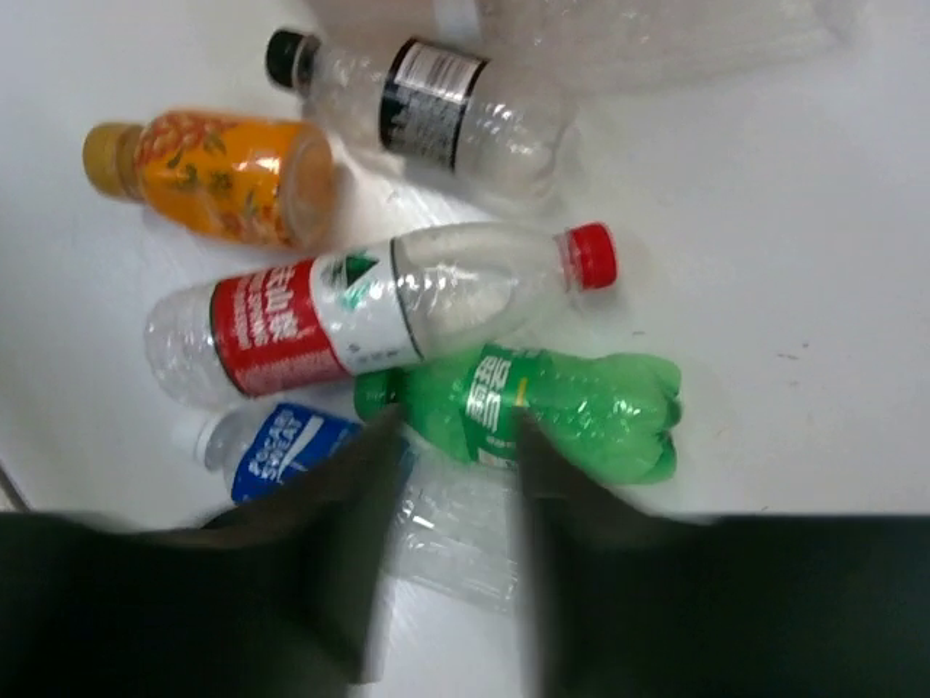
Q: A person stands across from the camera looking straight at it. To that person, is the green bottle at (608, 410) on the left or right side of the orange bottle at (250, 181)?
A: Left.
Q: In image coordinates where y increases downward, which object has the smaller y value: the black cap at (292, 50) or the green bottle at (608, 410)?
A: The black cap.
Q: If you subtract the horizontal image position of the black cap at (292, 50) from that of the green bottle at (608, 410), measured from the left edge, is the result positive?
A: Yes.
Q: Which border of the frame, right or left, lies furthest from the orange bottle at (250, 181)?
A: Right.
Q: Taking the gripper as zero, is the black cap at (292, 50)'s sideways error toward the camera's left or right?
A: Left.
